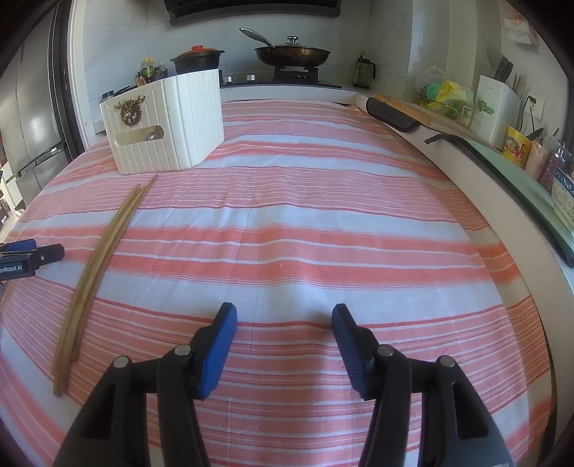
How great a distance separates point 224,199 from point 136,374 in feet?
0.565

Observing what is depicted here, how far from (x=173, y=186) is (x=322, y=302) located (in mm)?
205

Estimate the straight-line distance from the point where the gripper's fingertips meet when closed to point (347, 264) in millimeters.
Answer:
55

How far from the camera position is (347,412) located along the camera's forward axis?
8.4 centimetres

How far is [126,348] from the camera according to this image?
3.97 inches

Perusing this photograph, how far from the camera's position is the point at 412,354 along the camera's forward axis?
0.341 ft

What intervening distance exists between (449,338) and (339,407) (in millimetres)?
87

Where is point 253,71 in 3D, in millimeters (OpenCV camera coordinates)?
(-166, -972, 920)

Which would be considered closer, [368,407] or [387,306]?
[368,407]

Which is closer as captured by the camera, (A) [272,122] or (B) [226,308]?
(B) [226,308]

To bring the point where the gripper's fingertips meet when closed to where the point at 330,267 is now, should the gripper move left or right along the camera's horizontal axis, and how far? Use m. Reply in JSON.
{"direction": "right", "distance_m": 0.031}

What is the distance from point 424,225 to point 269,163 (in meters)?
0.189

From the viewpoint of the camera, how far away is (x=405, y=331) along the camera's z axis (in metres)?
0.115

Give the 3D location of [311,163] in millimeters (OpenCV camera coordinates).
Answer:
(35, -103, 255)

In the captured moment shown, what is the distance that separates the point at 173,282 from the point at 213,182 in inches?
5.13

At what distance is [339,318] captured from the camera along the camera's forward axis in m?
0.104

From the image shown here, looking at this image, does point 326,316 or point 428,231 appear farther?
point 428,231

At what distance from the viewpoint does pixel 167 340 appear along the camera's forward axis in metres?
0.110

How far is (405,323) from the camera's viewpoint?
119 millimetres

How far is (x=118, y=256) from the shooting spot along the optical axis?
0.499ft

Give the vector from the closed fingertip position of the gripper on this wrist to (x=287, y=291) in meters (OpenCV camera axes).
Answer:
(0.001, -0.009, 0.006)

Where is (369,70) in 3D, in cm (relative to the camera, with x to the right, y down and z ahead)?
(43.9, -89.9, 78.1)

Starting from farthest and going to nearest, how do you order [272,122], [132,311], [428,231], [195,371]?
[272,122] > [428,231] > [132,311] > [195,371]

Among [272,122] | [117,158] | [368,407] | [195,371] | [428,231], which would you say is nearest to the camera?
[195,371]

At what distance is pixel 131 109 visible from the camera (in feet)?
0.596

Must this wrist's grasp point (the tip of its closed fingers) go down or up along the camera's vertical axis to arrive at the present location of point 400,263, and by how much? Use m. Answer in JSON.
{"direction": "up", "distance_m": 0.025}

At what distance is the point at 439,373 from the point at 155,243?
202 millimetres
